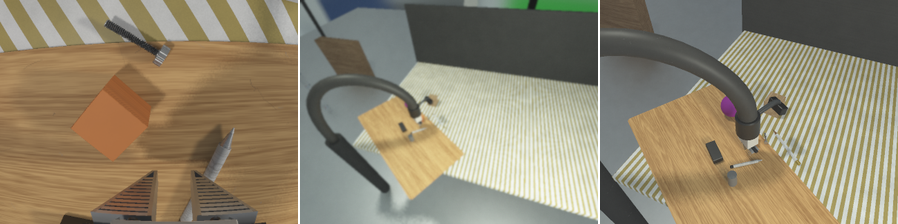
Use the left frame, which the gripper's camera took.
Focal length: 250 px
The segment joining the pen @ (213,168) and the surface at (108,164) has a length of 7.1 cm.
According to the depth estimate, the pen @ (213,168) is 15.4 cm from the camera.
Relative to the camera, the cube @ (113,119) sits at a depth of 12.2 cm.
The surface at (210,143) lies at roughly 15.7 cm from the camera.
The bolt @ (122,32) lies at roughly 12.6 cm from the camera.
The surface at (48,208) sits 19.2 cm from the camera.
